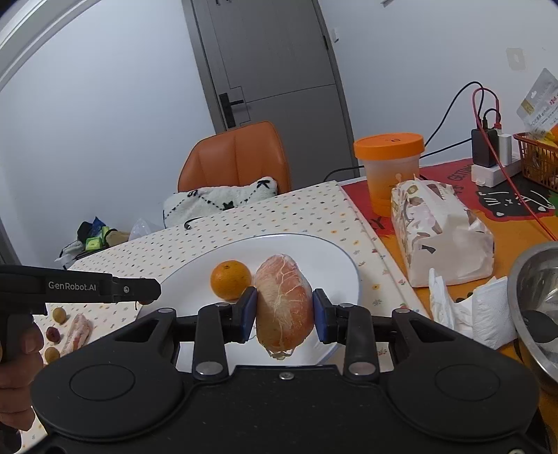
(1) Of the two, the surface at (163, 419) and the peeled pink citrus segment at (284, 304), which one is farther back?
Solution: peeled pink citrus segment at (284, 304)
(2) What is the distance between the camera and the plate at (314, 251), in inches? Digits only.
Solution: 10.0
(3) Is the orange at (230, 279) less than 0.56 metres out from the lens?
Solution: yes
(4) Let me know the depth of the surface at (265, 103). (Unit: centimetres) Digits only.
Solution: 151.6
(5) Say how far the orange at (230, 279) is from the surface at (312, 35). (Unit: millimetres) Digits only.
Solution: 1738
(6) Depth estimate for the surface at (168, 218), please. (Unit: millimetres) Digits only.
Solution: 896
